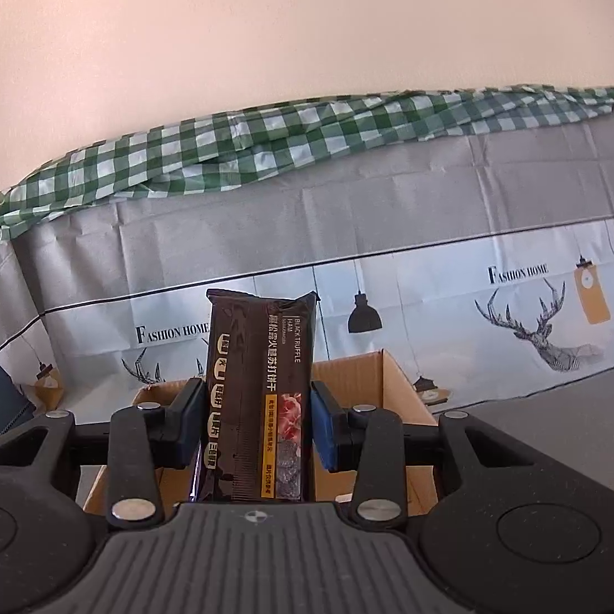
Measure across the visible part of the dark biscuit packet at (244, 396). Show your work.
Physical size ≈ 3.0 cm
Edges: (207, 395), (309, 399)
Size in pixels = √((309 − 207)² + (399 − 395)²) = 102 px
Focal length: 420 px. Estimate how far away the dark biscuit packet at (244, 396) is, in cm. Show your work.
Distance = focal length × physical size / size in pixels = 420 × 3.0 / 102 = 12.4 cm
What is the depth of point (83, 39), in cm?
77.9
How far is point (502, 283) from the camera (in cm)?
64.0
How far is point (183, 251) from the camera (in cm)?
70.1
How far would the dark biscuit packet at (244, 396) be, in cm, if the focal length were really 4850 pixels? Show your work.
Distance = focal length × physical size / size in pixels = 4850 × 3.0 / 102 = 142.6 cm
